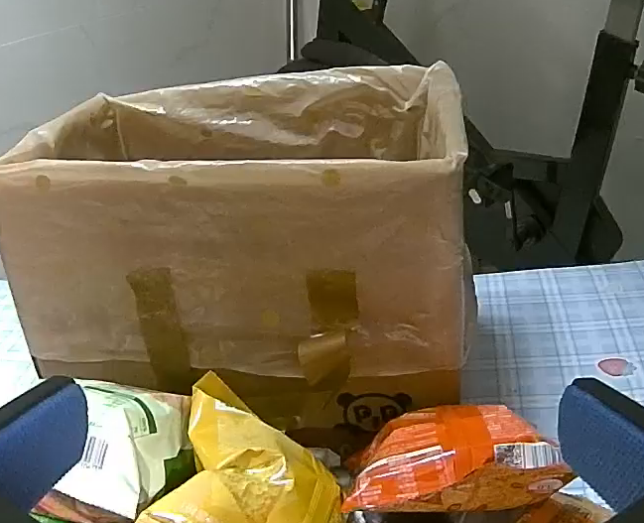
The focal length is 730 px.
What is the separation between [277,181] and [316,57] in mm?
1125

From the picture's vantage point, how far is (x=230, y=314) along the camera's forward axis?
1.455 ft

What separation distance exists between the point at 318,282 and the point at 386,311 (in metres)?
0.04

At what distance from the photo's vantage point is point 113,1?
1431 mm

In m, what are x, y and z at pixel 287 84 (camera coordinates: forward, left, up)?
(0.576, 0.028, 0.140)

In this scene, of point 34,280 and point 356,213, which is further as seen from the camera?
point 34,280

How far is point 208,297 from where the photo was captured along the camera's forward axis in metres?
0.44

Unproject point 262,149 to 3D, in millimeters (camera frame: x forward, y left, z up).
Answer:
(594, 48, 91)

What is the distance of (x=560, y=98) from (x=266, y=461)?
1.27 meters

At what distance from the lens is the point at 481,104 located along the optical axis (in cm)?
158.5

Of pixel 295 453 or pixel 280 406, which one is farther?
pixel 280 406

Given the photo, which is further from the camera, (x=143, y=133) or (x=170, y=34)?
(x=170, y=34)

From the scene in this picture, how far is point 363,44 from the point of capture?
1390 millimetres

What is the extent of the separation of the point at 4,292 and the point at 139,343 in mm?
399

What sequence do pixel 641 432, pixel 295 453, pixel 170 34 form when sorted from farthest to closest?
pixel 170 34, pixel 295 453, pixel 641 432

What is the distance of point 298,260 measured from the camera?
41.8 cm

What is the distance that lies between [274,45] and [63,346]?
1.42m

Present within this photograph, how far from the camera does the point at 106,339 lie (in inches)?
18.59

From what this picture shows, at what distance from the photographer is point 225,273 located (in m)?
0.43

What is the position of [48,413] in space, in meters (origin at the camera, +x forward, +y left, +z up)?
(0.112, 0.044, -0.025)

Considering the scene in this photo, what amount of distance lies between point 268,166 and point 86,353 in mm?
193

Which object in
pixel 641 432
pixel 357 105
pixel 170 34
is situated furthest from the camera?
pixel 170 34

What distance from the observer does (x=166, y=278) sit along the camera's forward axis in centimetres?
43.9
